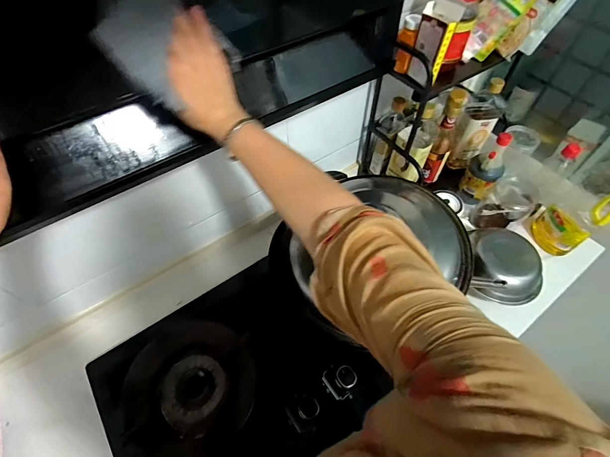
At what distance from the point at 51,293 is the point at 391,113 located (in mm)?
851

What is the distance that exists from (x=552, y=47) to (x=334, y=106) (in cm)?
57.0

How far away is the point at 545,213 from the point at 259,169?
81.2 cm

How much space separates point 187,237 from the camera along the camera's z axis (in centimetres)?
76.9

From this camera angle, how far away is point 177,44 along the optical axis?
14.35 inches

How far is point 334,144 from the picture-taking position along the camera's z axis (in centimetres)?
99.5

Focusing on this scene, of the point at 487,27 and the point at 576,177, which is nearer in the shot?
the point at 487,27

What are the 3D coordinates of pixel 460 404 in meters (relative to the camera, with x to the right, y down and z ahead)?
(0.087, 0.099, 0.183)

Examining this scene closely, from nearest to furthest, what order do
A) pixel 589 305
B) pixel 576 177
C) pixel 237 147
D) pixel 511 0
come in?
pixel 237 147 < pixel 511 0 < pixel 576 177 < pixel 589 305

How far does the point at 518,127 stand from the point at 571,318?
2.135 ft

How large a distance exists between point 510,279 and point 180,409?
2.448 ft

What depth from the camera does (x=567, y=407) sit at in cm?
17.8

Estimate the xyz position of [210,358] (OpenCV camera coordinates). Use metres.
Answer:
(-0.192, 0.266, 0.662)

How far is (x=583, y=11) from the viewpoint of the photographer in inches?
28.97

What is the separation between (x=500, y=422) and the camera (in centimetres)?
17.0

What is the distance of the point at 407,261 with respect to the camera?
0.966ft

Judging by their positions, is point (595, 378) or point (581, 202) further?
point (595, 378)

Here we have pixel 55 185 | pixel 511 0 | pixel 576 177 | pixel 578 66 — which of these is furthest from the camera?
pixel 576 177

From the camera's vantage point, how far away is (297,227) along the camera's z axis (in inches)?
15.48

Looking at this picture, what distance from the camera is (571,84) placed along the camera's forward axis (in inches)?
33.28

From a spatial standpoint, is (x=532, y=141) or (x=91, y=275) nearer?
(x=91, y=275)

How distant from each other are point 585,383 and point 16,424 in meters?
1.56

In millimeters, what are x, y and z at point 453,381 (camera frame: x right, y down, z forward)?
(89, 92, 195)
